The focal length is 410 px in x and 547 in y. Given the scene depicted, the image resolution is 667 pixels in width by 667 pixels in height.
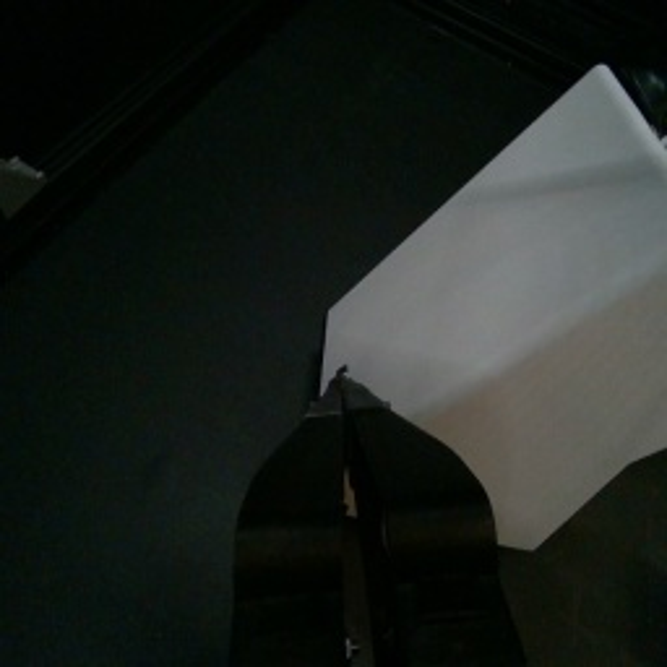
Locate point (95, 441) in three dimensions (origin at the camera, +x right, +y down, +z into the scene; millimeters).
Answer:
(-111, 37, 188)

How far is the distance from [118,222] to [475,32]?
380mm

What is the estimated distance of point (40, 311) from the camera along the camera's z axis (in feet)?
0.69

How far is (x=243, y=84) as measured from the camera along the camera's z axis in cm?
32.3

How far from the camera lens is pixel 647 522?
21.8 cm

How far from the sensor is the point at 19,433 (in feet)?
0.60

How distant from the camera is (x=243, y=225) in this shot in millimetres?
261

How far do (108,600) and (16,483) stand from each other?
0.06 meters

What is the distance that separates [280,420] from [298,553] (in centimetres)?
14.0

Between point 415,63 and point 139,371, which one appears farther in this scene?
point 415,63

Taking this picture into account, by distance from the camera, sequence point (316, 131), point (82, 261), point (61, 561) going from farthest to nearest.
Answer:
point (316, 131)
point (82, 261)
point (61, 561)

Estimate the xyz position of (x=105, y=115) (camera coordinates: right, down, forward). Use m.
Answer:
(-0.151, -0.109, 0.266)

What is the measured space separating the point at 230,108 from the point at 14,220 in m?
0.15

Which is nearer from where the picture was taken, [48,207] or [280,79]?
[48,207]

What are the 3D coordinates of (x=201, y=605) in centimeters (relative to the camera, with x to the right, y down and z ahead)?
(-5.5, 8.4, 16.8)

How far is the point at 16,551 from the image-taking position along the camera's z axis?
165 millimetres

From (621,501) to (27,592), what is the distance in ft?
0.93

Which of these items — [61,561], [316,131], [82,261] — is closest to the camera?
[61,561]

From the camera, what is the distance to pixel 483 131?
0.35 m

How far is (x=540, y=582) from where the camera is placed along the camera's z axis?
194 millimetres

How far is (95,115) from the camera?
0.26 metres

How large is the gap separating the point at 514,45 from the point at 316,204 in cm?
29.7

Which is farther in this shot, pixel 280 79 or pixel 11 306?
pixel 280 79
